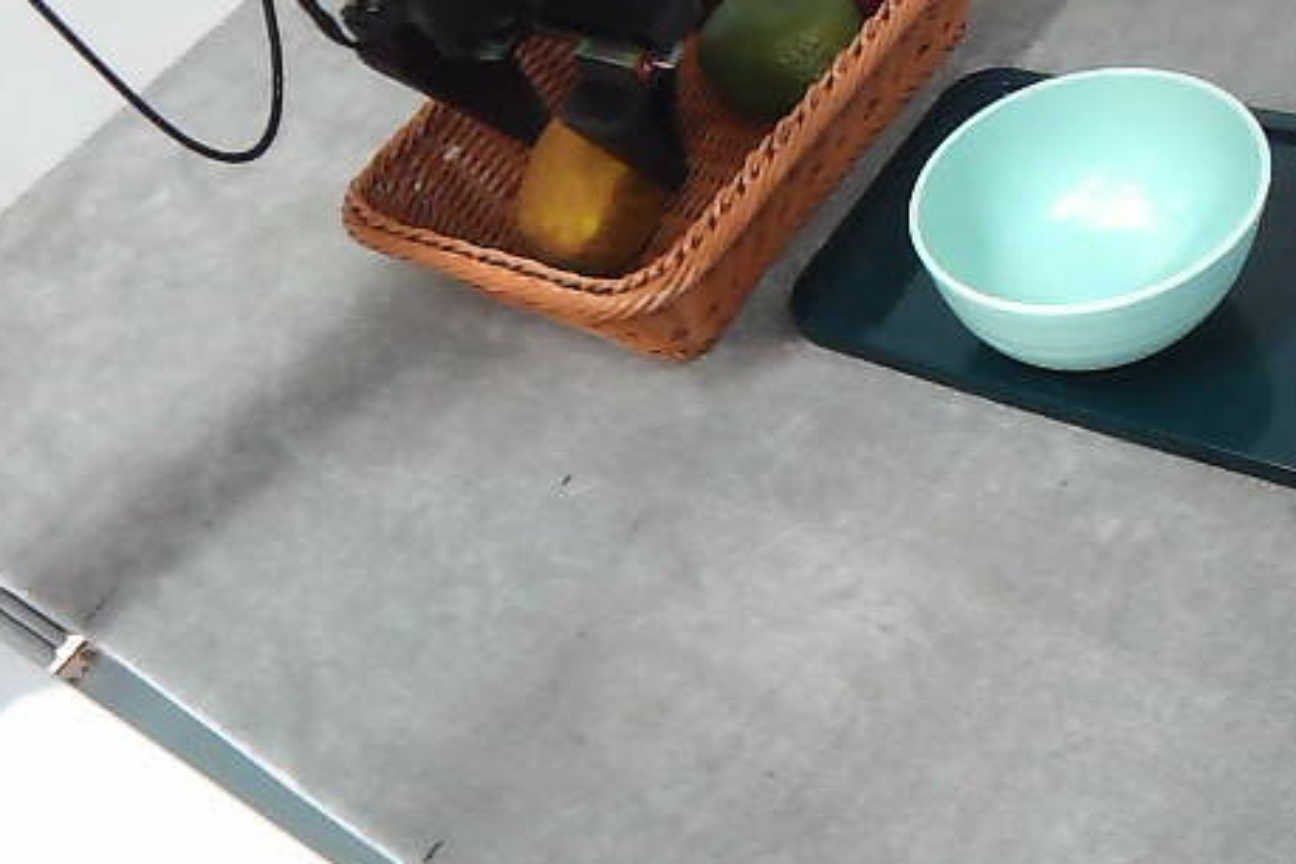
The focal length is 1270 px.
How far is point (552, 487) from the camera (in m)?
0.509
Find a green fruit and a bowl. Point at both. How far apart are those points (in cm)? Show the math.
Green fruit: pixel (775, 38), depth ≈ 53.4 cm
Bowl: pixel (1088, 213), depth ≈ 48.3 cm
Difference in the image plane ≈ 15.0 cm
Depth difference = 53.4 − 48.3 = 5.1 cm
Distance = √(difference in the image plane² + depth difference²) = √(15.0² + 5.1²) = 15.8 cm
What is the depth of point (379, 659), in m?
0.482
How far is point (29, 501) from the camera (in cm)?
59.4
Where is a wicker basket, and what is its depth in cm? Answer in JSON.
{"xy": [430, 201], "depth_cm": 57.3}
